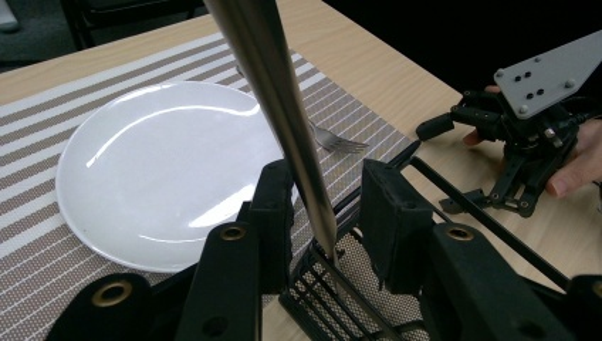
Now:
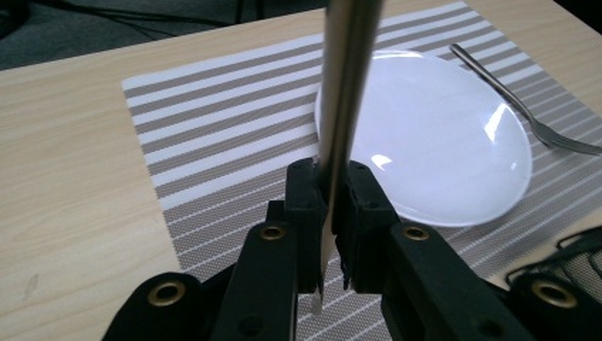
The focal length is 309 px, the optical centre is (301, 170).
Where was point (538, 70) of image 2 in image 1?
[322, 77]
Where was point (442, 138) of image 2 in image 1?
[218, 167]
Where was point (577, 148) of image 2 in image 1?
[349, 149]
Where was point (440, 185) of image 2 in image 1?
[213, 219]
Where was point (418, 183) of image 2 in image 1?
[188, 224]
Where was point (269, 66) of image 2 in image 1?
[13, 125]
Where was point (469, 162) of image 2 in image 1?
[245, 187]
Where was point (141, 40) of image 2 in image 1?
out of view
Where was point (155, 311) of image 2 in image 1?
on the gripper
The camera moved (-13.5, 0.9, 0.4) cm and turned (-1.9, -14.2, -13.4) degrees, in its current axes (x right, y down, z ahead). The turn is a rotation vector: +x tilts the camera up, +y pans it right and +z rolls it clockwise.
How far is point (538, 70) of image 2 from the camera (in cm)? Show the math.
Match in image 1: (322, 77)
Lens distortion: small
Without the rotation = (322, 77) rotated by (1.9, 14.2, 13.4) degrees = (426, 77)
Shift in x = 426 - 538 = -112 px
Pixels from centre = 426 - 301 = 125 px
Depth = (focal length * move right - pixels from centre * move ahead) / shift = (309 * (-13.5) - 125 * 0.4) / (-112) = (-4171.5 - 50) / (-112) = -4221.5 / (-112) = 37.7 cm
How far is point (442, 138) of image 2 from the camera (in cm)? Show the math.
Match in image 1: (218, 167)
Lens distortion: small
Without the rotation = (218, 167) rotated by (1.9, 14.2, 13.4) degrees = (300, 147)
Shift in x = 300 - 442 = -142 px
Pixels from centre = 300 - 301 = -1 px
Depth = (focal length * move right - pixels from centre * move ahead) / shift = (309 * (-13.5) - (-1) * 0.4) / (-142) = (-4171.5 - (-0.4)) / (-142) = -4171.1 / (-142) = 29.4 cm
